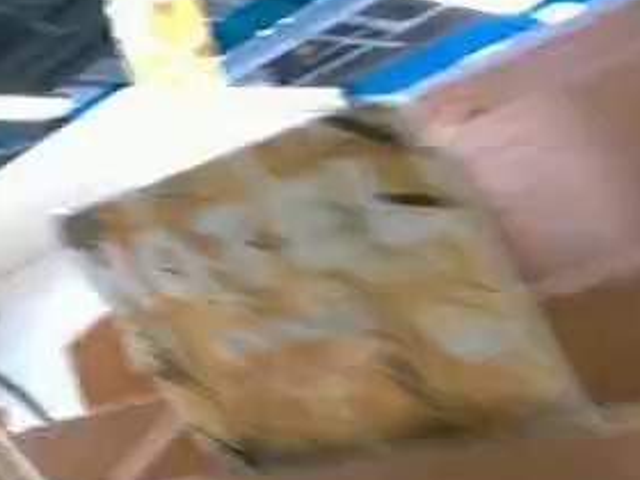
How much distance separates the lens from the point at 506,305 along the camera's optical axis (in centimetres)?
10.2

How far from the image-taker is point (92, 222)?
124 millimetres

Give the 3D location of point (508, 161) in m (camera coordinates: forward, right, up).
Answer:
(0.241, 0.042, 0.018)

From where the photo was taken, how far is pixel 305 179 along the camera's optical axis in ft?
0.343

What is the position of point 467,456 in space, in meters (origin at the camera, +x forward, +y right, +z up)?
(0.111, 0.015, -0.023)

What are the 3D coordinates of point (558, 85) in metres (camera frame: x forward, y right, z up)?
(0.234, 0.052, 0.035)

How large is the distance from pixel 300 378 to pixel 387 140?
36 mm

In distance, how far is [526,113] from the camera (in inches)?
9.37

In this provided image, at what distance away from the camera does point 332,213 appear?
0.345 ft

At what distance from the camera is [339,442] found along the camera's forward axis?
12.4cm

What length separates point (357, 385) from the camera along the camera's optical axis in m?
0.117

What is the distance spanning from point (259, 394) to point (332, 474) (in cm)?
1.3

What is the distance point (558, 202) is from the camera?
0.777 ft

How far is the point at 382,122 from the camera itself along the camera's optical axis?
0.318ft
